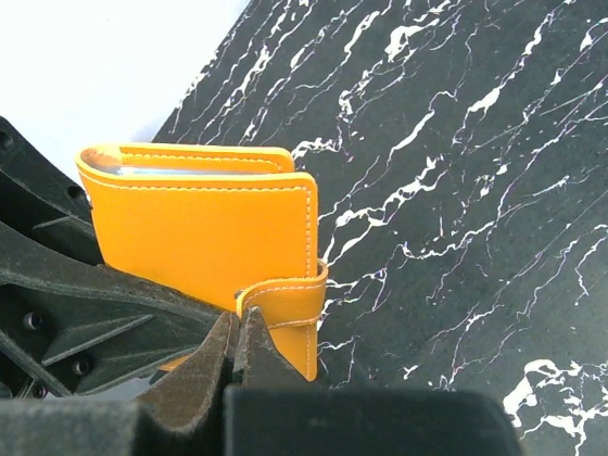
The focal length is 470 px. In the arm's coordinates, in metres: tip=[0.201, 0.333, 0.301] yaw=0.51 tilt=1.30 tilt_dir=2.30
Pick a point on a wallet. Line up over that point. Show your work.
Wallet: pixel (204, 211)
Where the gripper would land: (300, 337)
Offset right in the picture ≈ 0.001 m
Offset up in the picture ≈ 0.032 m
Picture right, in the arm's axes = (cos(yaw), sin(yaw)) = (cos(0.51), sin(0.51)) = (0.873, 0.488)
Picture up, in the arm's axes = (-sin(yaw), cos(yaw)) = (-0.488, 0.873)
Move = offset right · picture right + offset up · picture up = 0.001 · (0.873, 0.488) + 0.032 · (-0.488, 0.873) = (-0.015, 0.028) m
Goal = tip + move = (0.201, 0.333) + (-0.015, 0.028) = (0.186, 0.361) m
Length of the move = √((-0.015)² + 0.028²) = 0.032 m
Lined up before moving (within 0.02 m)? 0.032 ≥ 0.02, so no
